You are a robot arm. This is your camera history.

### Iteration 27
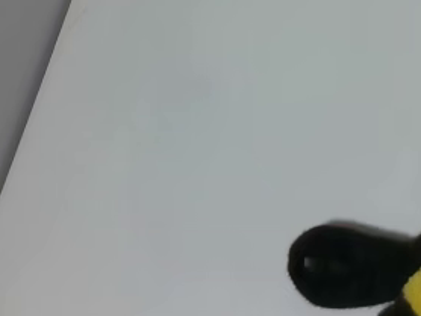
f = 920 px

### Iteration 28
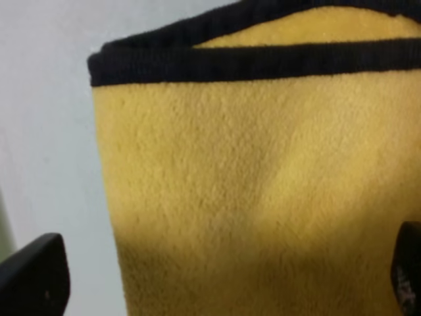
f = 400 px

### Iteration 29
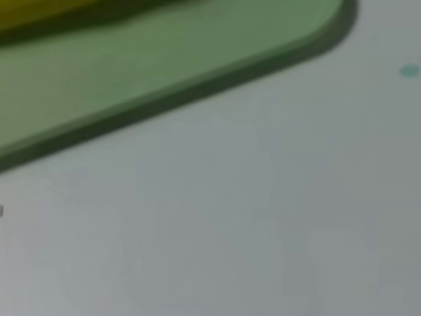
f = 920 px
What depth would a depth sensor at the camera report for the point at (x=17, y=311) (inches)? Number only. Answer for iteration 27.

14.4

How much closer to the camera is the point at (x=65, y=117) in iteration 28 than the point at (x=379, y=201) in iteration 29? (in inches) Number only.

8.1

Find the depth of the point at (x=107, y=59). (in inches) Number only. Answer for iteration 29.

17.4

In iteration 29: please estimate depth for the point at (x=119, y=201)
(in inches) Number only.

16.0

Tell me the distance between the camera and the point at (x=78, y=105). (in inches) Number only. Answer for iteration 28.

7.2

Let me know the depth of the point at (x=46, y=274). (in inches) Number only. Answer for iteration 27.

14.0

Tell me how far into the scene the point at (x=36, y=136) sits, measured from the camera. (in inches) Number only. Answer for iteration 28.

7.4

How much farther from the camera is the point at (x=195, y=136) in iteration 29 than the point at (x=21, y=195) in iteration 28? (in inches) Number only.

8.7

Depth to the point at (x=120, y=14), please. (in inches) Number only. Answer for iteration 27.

13.7

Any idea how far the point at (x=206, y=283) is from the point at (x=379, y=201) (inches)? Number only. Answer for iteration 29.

3.1

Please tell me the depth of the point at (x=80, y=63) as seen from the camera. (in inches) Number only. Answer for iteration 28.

7.0

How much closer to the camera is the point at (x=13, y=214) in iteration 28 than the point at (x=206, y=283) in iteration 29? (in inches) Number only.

7.3

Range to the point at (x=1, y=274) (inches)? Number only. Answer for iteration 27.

14.9

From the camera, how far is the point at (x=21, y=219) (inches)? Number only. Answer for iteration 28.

7.8

